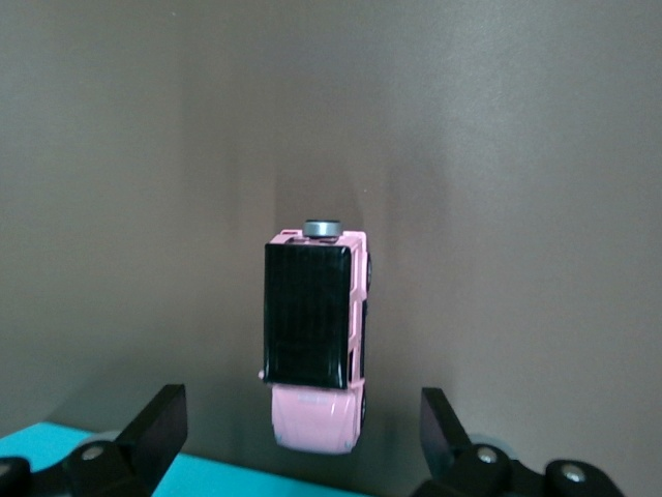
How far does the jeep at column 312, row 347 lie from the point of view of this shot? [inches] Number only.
7.4

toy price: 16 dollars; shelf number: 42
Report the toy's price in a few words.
16 dollars

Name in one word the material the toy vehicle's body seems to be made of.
Plastic

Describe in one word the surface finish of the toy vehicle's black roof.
Glossy

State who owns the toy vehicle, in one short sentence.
I can't tell who owns it from the photo.

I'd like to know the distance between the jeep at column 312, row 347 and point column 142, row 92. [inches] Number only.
7.6

